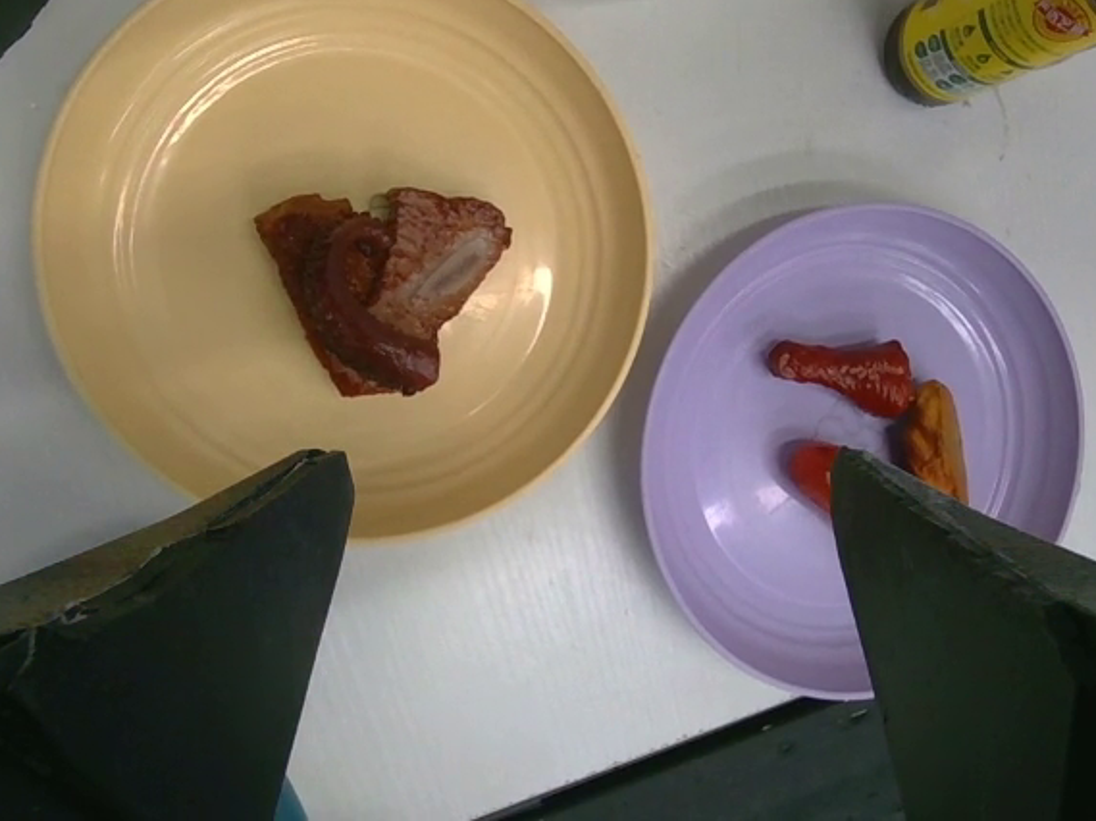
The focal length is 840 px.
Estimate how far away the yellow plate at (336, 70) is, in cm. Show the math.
Physical size ~ 19.8 cm
Edge pixels: (47, 156), (645, 311)
Size in pixels = sqrt((645 - 47)**2 + (311 - 156)**2) = 618 px
Distance = focal length * physical size / size in pixels = 840 * 19.8 / 618 = 26.9 cm
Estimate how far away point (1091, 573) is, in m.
0.088
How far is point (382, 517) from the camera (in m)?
0.294
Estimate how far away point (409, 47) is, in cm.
29.4
